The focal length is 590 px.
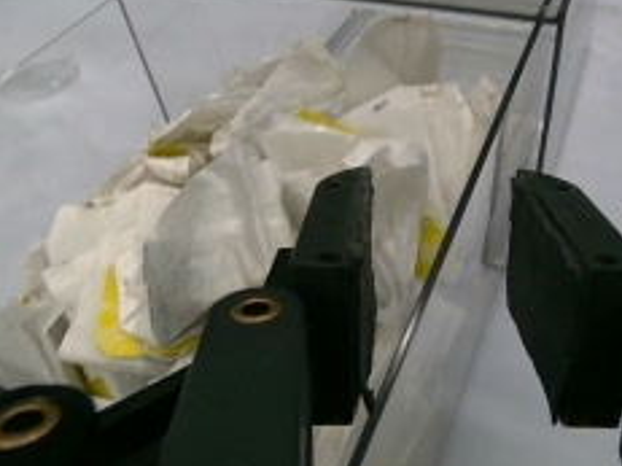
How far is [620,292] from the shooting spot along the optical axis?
0.224ft

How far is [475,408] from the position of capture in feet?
0.629

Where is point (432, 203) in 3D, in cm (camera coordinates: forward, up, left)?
(16.8, 0.9, -3.6)

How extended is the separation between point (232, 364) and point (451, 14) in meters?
0.131

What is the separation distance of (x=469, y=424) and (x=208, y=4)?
0.168m

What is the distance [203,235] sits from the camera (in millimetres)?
154

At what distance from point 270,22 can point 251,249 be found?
9.8 cm

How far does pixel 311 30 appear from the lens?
21.3 cm

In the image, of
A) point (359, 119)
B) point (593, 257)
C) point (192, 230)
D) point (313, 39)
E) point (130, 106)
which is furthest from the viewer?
point (130, 106)

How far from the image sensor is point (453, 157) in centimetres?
17.3

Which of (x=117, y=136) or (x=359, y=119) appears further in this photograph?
(x=117, y=136)

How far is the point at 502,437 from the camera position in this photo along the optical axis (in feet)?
0.603

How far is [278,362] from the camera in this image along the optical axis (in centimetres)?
6.4

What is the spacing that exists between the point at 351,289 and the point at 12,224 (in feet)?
0.866

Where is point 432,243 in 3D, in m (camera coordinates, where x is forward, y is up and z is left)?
(0.167, -0.003, -0.035)

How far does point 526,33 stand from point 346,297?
0.372ft

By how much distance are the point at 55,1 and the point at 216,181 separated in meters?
0.393

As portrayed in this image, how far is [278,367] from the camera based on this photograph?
63mm

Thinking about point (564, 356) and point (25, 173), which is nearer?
point (564, 356)

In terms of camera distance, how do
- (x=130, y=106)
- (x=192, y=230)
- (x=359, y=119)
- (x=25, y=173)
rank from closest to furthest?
(x=192, y=230) < (x=359, y=119) < (x=25, y=173) < (x=130, y=106)

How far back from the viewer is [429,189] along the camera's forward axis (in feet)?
0.547

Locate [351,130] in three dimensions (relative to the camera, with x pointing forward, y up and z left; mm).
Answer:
(183, 32, -13)

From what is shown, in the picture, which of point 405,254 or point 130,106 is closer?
point 405,254
